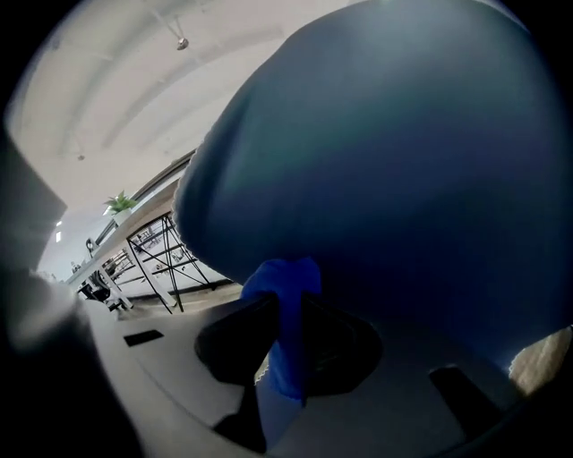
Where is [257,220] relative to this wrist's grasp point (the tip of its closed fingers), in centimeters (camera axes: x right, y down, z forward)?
(-1.8, -6.0, 0.1)

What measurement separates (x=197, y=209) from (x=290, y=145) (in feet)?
0.306

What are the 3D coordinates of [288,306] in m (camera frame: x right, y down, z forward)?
(0.000, 0.059, 0.095)

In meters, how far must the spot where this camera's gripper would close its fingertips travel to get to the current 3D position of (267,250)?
0.037

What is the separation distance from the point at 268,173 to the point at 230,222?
5.2 cm

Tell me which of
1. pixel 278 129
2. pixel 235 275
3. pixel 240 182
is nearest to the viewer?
pixel 278 129

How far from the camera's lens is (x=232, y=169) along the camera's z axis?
0.315 ft

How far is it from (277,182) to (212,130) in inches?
2.90

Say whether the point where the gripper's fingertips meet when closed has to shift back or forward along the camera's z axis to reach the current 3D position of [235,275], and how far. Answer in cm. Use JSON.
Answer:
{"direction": "forward", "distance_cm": 2.9}

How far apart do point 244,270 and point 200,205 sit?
7.4 centimetres

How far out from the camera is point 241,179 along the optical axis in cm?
9.7

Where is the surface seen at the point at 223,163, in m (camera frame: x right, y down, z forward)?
(-0.052, -0.053, 0.096)

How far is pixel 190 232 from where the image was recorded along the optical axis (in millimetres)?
111

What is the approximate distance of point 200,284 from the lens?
1081 millimetres

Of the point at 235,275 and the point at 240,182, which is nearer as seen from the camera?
the point at 240,182

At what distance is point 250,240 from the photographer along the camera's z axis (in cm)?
11.5

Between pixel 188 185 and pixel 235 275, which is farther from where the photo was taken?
pixel 235 275

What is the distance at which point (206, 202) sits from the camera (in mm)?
105

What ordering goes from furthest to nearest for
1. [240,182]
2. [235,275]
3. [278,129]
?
[235,275] → [240,182] → [278,129]

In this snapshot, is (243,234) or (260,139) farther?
(243,234)

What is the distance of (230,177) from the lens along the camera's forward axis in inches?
3.87

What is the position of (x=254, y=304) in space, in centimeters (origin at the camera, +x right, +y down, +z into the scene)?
(-2.1, 4.7, 7.7)

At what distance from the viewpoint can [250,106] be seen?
0.275 ft

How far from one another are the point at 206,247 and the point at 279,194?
0.090 metres

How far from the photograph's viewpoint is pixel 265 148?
3.40 inches

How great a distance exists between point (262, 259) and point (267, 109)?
11.9 centimetres
